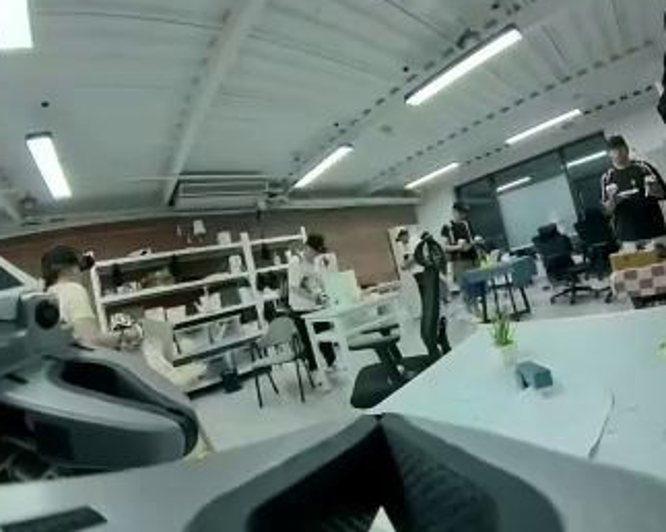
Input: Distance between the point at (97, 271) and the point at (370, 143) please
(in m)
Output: Looks like 3.89 m.
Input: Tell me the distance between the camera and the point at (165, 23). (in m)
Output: 1.68 m or so.
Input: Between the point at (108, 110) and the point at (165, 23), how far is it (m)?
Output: I get 1.11 m.
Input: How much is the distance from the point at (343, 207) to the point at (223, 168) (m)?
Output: Roughly 2.10 m.
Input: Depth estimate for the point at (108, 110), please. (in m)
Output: The point at (108, 110) sits about 2.33 m away.
